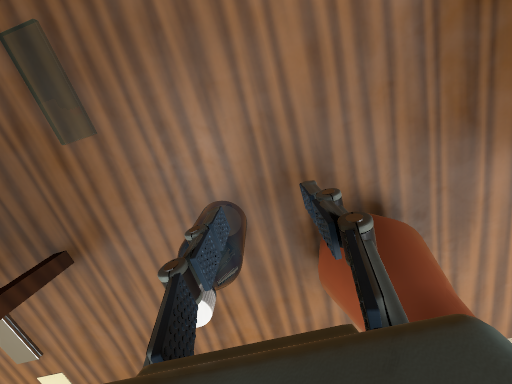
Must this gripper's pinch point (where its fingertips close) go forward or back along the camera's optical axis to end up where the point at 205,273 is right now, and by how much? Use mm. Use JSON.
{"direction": "back", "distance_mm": 44}

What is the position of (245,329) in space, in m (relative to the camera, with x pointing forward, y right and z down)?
(0.389, -0.019, 0.249)

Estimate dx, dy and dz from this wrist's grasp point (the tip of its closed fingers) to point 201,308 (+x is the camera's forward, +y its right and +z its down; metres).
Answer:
(-0.003, -0.049, 0.071)

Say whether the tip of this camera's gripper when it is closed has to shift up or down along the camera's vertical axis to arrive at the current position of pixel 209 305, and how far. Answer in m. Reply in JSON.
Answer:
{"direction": "down", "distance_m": 0.069}

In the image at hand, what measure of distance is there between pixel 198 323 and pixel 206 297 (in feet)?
0.07

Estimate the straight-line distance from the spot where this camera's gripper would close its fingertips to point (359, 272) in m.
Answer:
0.10

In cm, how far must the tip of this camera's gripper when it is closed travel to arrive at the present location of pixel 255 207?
14.3

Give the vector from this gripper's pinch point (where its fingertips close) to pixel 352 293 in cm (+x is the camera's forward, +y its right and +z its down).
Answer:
(5.5, 9.4, 8.6)

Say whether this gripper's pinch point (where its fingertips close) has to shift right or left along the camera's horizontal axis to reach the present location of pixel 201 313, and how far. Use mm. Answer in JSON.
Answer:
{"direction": "left", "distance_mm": 49}

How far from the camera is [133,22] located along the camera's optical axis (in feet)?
0.79

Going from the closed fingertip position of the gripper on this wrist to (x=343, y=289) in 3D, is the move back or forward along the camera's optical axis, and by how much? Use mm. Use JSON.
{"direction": "forward", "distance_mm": 67}

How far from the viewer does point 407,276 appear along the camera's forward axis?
0.20 meters

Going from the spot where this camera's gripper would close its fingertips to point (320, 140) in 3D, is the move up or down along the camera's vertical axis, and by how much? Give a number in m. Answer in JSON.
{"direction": "up", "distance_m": 0.087}

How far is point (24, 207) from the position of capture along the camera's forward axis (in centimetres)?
31.8

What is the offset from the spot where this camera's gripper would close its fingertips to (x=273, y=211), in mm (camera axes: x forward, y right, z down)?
(144, 19, 9)

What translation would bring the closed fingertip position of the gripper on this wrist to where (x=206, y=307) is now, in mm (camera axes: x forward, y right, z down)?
(-3, -45, 70)

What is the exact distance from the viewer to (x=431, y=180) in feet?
0.96

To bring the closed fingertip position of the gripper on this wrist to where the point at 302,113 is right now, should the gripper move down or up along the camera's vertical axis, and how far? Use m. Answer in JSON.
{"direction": "up", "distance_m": 0.118}
